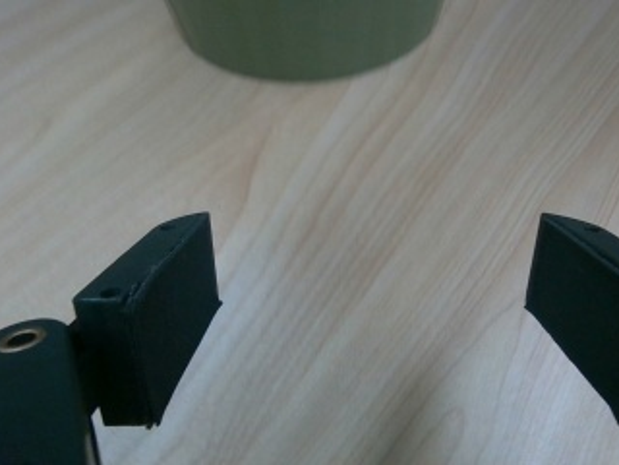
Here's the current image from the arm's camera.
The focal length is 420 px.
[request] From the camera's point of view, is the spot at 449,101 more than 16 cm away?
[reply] yep
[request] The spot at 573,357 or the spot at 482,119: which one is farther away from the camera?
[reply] the spot at 482,119
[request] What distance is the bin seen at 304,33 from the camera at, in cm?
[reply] 19.9 cm
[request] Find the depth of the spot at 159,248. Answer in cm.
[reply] 8.7 cm
